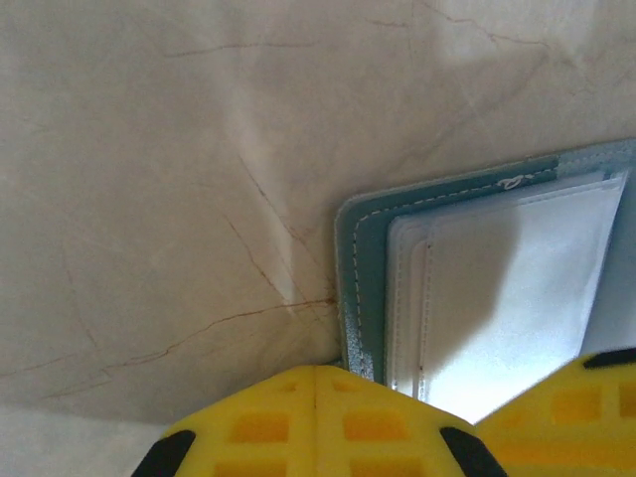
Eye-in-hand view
Which of the point at (x=486, y=397) and the point at (x=334, y=178) is at the greater distance from the camera? the point at (x=486, y=397)
How far into the scene is the point at (x=421, y=124), counting from the camera in centimetres? 7.9 centimeters
Distance from camera: which is greater, the point at (x=44, y=238) or the point at (x=521, y=158)? the point at (x=521, y=158)
Estimate the distance between the camera and the point at (x=418, y=374). Use centimetres. 9.8 centimeters
Give the depth of the point at (x=550, y=451) relative to the camera. Use centimetres. 7.8 centimeters
How far does the point at (x=421, y=124) sit from the point at (x=486, y=397) in centimetres? 8.1 centimeters
